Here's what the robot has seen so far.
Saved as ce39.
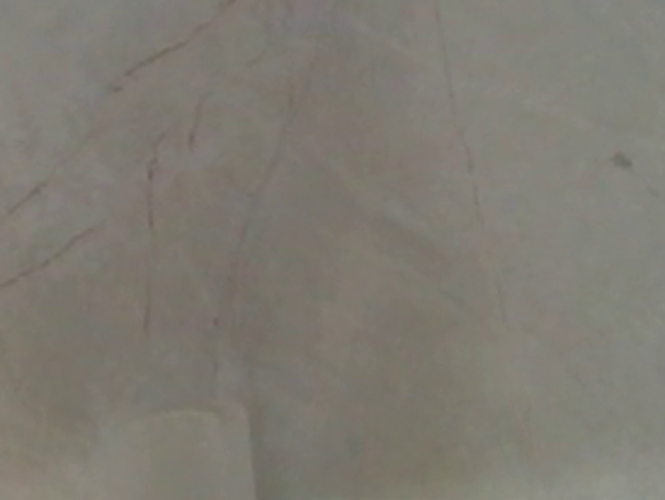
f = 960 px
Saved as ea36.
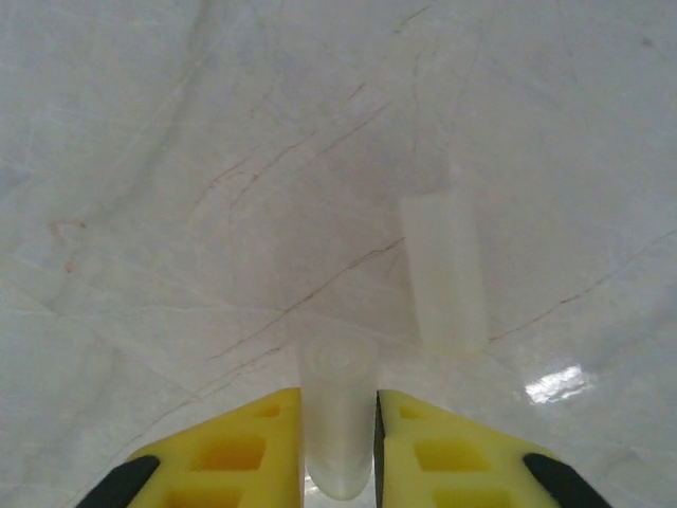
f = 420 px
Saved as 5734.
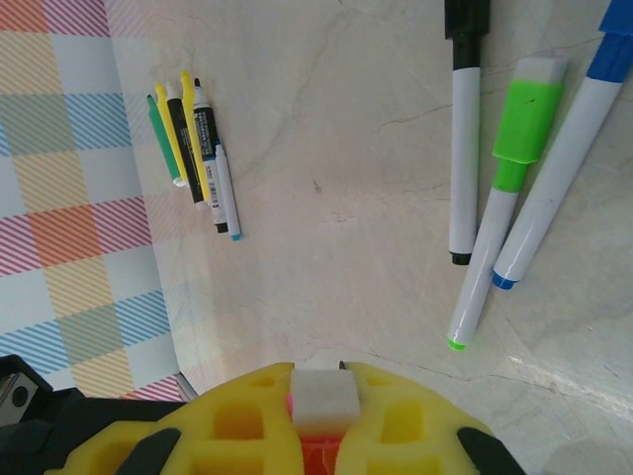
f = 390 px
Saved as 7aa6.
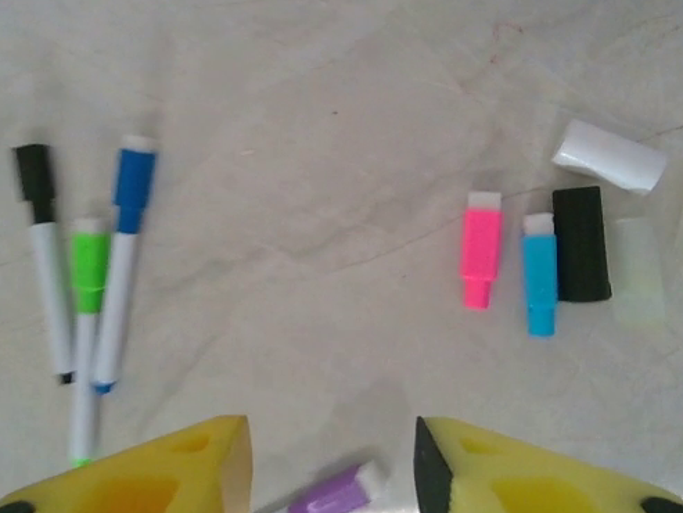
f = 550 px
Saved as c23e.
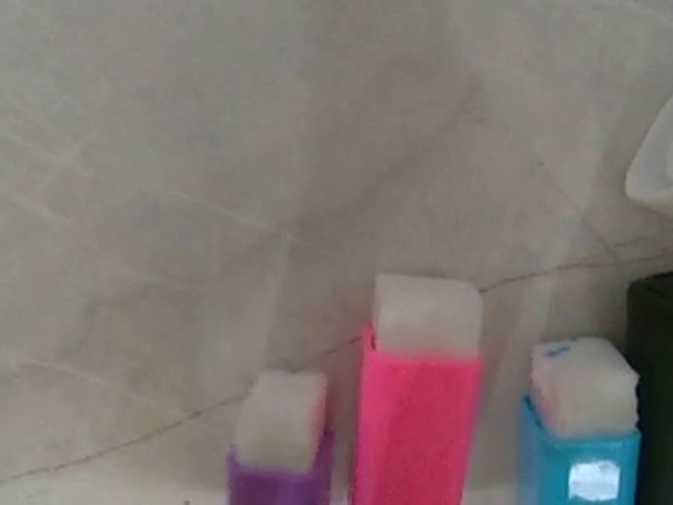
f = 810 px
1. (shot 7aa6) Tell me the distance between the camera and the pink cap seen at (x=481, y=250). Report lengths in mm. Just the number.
189
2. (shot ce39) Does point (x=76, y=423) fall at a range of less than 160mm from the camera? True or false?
True.
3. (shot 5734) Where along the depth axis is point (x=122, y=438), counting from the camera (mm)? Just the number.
96
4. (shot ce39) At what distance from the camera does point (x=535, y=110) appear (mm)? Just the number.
99
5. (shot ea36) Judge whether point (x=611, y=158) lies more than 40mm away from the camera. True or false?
True.
